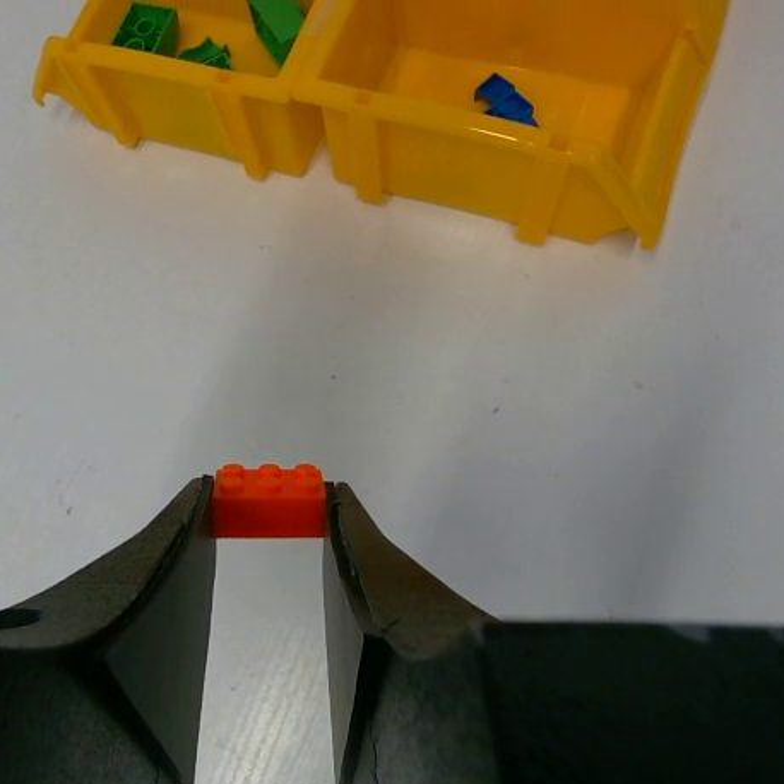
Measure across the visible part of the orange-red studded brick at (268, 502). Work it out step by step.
Actual size ≈ 1.6 cm
Opposite edges: (268, 464), (268, 538)
Size in the image = 538 − 464 = 74 px
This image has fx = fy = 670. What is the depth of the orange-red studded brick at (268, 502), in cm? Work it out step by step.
Distance from the camera = focal length × actual size / size in the image = 670 × 1.6 / 74 = 14.5 cm
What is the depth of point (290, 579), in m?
0.32
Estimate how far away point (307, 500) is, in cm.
13.9
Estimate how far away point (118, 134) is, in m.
0.40
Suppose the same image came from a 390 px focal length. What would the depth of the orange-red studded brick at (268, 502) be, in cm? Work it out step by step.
Distance from the camera = focal length × actual size / size in the image = 390 × 1.6 / 74 = 8.4 cm
